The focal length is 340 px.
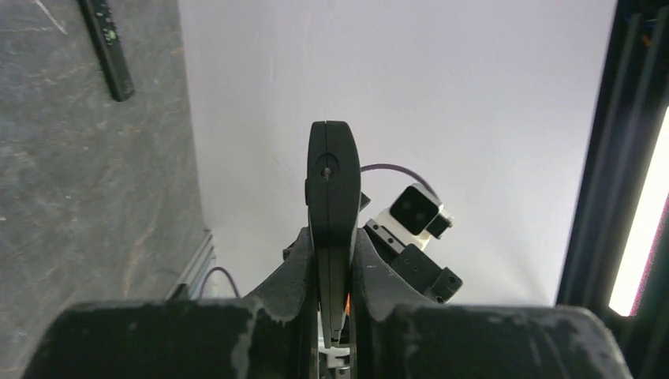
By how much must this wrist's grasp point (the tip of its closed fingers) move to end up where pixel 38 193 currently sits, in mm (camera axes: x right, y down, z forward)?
(-256, -17, 139)

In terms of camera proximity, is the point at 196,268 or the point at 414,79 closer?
the point at 196,268

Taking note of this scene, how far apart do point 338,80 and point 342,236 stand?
0.679m

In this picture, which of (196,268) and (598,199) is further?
(598,199)

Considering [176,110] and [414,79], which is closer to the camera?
[176,110]

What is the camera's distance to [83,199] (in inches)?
13.60

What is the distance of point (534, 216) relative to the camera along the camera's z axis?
2.881 feet

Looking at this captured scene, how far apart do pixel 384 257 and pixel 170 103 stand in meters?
0.463

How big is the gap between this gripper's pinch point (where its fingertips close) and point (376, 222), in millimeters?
205

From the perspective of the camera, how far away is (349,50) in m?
0.719

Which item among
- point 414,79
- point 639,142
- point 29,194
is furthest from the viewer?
point 639,142

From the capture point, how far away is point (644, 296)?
180.3 centimetres

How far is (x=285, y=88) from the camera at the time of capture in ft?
2.380

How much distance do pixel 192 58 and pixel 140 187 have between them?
33.5 cm

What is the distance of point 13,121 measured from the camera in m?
0.266

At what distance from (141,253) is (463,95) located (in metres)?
0.697

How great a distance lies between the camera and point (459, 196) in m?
0.841

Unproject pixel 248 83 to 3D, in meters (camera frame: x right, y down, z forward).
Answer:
(-0.192, -0.224, 0.712)

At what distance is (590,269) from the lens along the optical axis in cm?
209.3

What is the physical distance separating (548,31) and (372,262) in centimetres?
85.9

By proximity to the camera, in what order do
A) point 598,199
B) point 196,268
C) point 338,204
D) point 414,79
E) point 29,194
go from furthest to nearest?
point 598,199
point 414,79
point 196,268
point 29,194
point 338,204

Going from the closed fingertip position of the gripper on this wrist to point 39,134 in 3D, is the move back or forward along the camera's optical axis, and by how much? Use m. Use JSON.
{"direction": "forward", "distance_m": 0.141}

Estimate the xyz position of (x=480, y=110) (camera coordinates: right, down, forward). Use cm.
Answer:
(32.4, -18.3, 78.0)

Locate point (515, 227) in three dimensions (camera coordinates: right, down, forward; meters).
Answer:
(0.457, 0.097, 0.883)

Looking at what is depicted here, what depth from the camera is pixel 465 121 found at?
786 millimetres

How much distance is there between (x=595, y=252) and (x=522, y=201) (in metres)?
1.656

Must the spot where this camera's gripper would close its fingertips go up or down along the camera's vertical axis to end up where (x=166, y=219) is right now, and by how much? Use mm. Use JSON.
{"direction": "down", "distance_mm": 28}
